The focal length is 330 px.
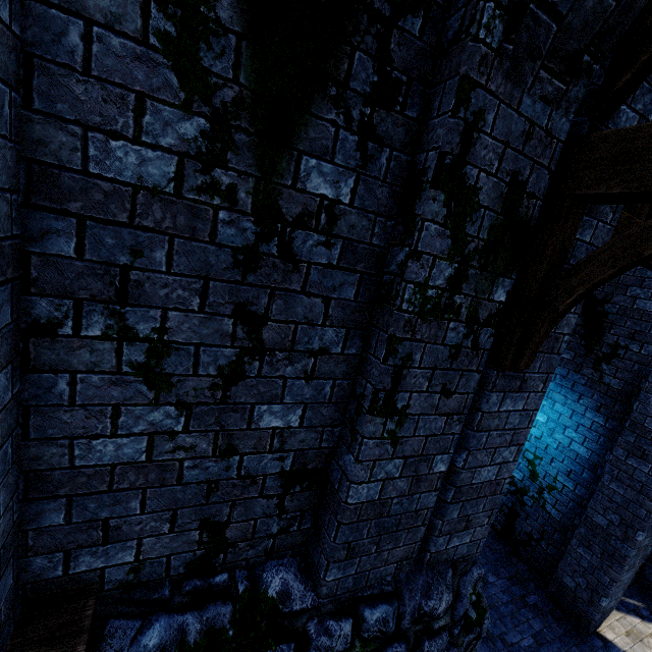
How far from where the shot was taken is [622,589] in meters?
6.16

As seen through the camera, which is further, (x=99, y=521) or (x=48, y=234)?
(x=99, y=521)

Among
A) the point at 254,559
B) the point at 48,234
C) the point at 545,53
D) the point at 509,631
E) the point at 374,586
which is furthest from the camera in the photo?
the point at 509,631

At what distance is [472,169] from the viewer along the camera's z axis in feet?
6.33

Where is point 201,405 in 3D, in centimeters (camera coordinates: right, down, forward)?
(-77, 49, 201)

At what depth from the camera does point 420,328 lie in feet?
7.04

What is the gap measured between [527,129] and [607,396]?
6.71m

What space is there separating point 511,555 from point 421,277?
8.80 meters

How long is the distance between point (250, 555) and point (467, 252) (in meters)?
2.75

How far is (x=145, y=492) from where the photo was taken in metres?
2.03

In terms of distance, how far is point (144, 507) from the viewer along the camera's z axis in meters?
2.06

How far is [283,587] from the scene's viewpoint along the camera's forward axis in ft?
8.39

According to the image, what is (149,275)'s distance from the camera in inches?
66.1

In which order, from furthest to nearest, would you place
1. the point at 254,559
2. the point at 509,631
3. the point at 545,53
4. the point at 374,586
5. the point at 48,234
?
the point at 509,631
the point at 374,586
the point at 254,559
the point at 545,53
the point at 48,234

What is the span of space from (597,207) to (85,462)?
3.87m

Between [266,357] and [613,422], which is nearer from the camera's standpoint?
[266,357]

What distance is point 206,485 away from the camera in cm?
219

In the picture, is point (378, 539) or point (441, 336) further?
point (378, 539)

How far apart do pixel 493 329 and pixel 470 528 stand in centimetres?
210

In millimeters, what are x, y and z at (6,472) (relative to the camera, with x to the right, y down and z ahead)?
(-1522, 697, 1554)

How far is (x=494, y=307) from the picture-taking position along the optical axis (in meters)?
2.37

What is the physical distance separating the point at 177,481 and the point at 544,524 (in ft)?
27.7

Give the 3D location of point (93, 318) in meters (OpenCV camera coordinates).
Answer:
(-1.17, -0.04, 1.64)
